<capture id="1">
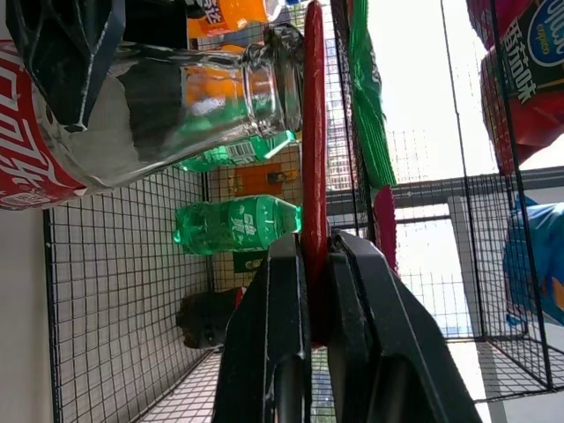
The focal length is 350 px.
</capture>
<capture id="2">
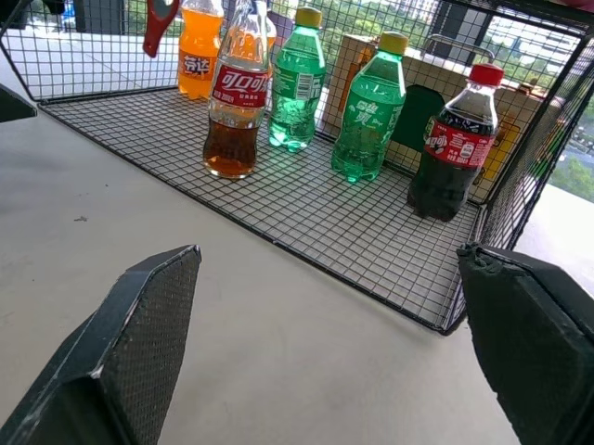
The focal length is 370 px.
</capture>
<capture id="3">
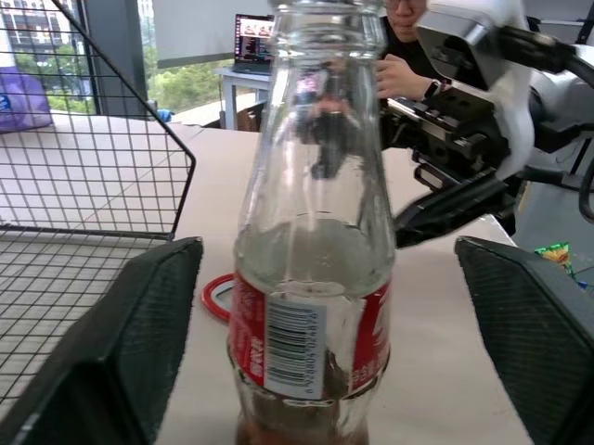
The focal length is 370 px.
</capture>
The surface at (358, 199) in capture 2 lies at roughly 15.4 inches from the camera.
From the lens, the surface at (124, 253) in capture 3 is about 10.8 inches away.
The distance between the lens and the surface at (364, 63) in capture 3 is 3.9 inches.
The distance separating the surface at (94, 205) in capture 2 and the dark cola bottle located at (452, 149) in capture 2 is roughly 12.8 inches.
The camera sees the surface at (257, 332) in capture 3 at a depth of 4.2 inches.
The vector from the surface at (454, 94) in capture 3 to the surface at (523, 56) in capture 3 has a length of 1.7 inches.
